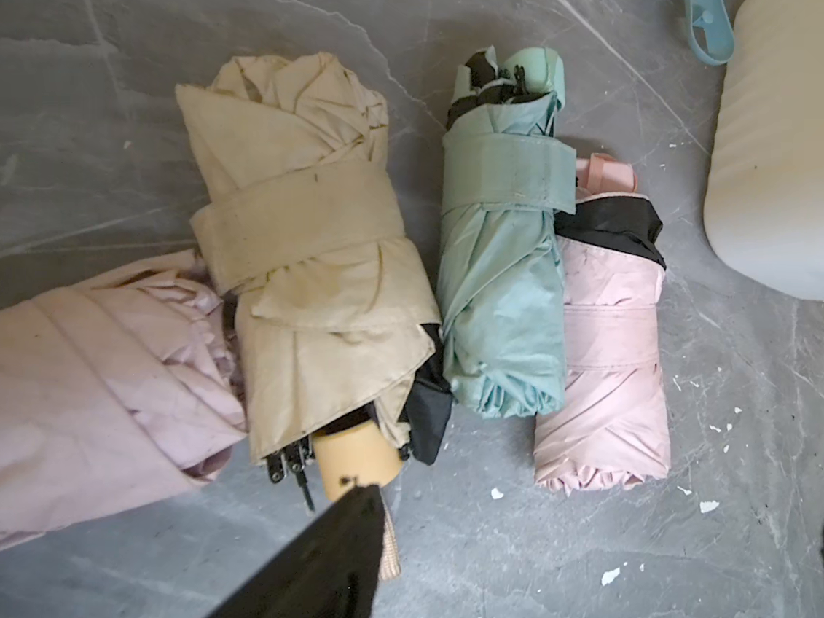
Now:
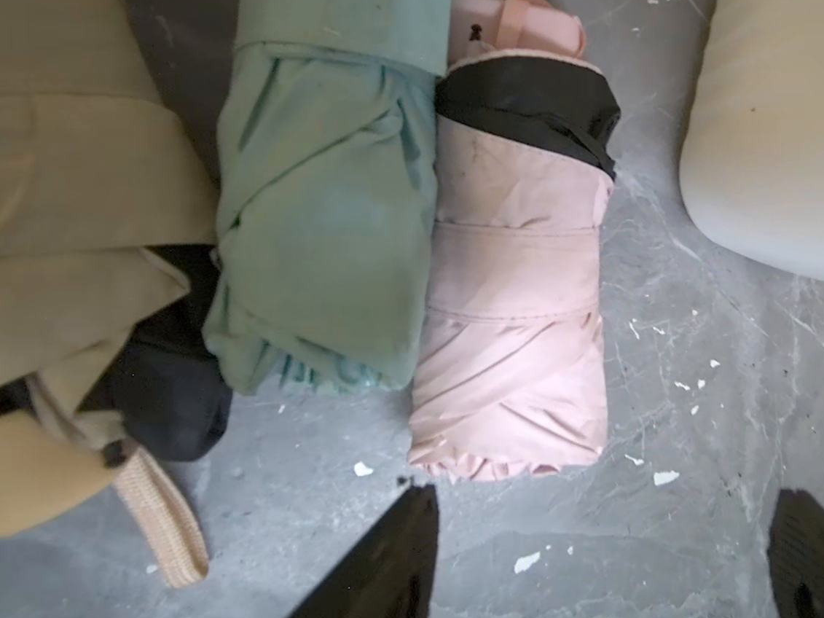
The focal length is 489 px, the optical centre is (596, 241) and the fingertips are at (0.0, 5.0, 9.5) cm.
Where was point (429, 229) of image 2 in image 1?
[563, 308]
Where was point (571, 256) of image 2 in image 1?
[644, 323]
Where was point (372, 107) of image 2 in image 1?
[540, 236]
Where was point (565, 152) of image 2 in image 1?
[639, 254]
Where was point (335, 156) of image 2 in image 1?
[523, 265]
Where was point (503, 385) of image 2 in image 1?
[606, 414]
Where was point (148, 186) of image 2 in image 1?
[420, 289]
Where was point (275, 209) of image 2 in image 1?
[492, 298]
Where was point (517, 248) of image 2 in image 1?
[613, 319]
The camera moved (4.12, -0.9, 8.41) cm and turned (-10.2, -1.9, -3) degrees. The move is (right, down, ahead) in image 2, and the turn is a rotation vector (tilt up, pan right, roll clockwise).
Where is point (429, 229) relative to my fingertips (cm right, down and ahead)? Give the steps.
In image 1: (563, 308)
Lens distortion: small
With the camera's turn undone = (563, 308) rotated by (10.2, 1.9, 3) degrees = (578, 219)
Shift in x = 578 - 429 = 149 px
Pixels from centre = 578 - 596 = -18 px
Depth = (focal length · move right - pixels from centre · move ahead) / shift = (489 · 4.12 - (-18) · 8.41) / 149 = (2014.68 - (-151.38)) / 149 = 2166.06 / 149 = 14.5 cm
Right of the camera = (x - centre x) · depth / focal length = (429 - 596) · 14.5 / 489 = -5.0 cm
Down from the camera = (y - centre y) · depth / focal length = (229 - 241) · 14.5 / 489 = -0.4 cm
Offset = (right, down, depth) - fingertips = (-5.0, -0.4, 14.5) - (0.0, 5.0, 9.5) = (-5.0, -5.4, 5.0) cm
Between the fingers? no
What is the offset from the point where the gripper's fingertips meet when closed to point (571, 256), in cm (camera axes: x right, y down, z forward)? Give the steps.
In image 1: (644, 323)
Lens distortion: small
With the camera's turn undone = (644, 323) rotated by (10.2, 1.9, 3) degrees = (658, 238)
Shift in x = 658 - 571 = 87 px
Pixels from centre = 658 - 596 = 62 px
Depth = (focal length · move right - pixels from centre · move ahead) / shift = (489 · 4.12 - 62 · 8.41) / 87 = (2014.68 - 521.42) / 87 = 1493.26 / 87 = 17.2 cm
Right of the camera = (x - centre x) · depth / focal length = (571 - 596) · 17.2 / 489 = -0.9 cm
Down from the camera = (y - centre y) · depth / focal length = (256 - 241) · 17.2 / 489 = 0.5 cm
Offset = (right, down, depth) - fingertips = (-0.9, 0.5, 17.2) - (0.0, 5.0, 9.5) = (-0.9, -4.5, 7.7) cm
Between the fingers? no
